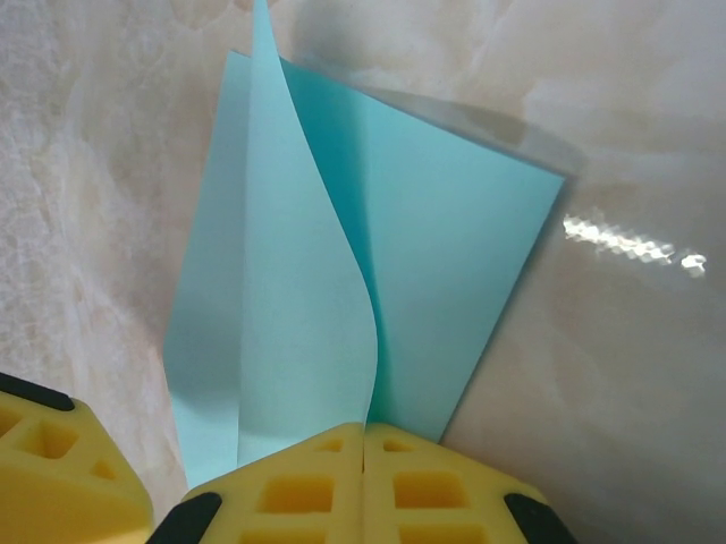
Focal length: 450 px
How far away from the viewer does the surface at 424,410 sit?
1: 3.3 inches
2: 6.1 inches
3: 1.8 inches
1
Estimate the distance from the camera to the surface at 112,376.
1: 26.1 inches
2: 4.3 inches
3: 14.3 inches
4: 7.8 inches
4
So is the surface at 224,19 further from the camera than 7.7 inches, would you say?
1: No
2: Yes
1
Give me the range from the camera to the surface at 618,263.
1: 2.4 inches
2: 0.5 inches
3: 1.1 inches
1
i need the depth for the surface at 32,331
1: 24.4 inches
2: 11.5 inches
2
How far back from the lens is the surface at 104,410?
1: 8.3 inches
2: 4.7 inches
1
